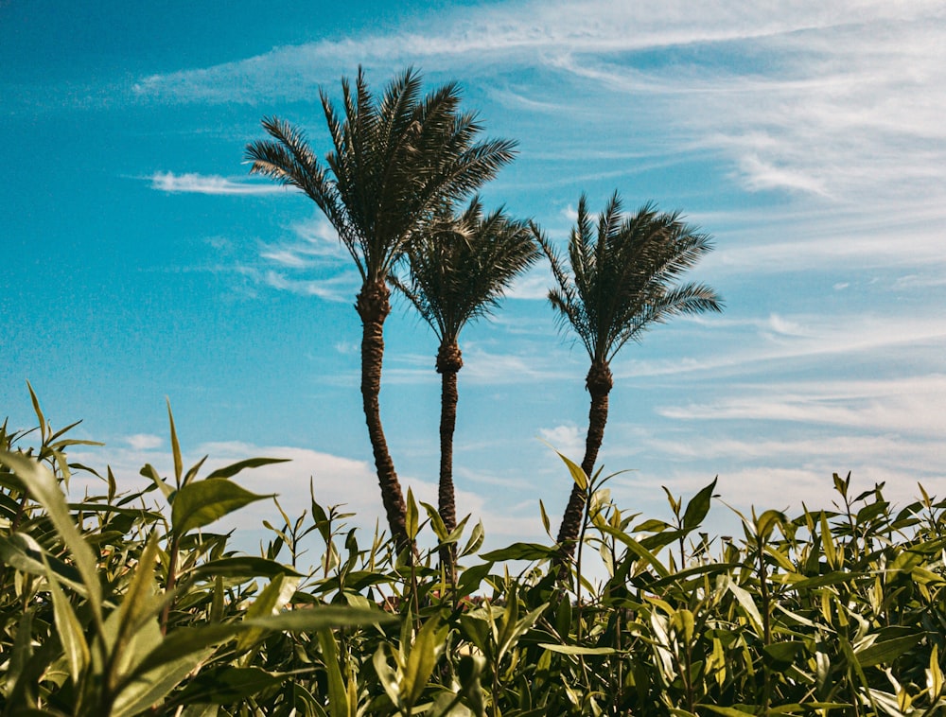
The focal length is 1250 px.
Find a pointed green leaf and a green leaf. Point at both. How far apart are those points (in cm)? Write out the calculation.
Pointed green leaf: at (68, 630), depth ≈ 96.6 cm
Green leaf: at (321, 619), depth ≈ 88.5 cm
Gap across the image ≈ 20.6 cm
Depth gap = 96.6 - 88.5 = 8.1 cm
Total distance = √(gap across the image² + depth gap²) = √(20.6² + 8.1²) = 22.1 cm
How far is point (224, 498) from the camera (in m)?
1.01
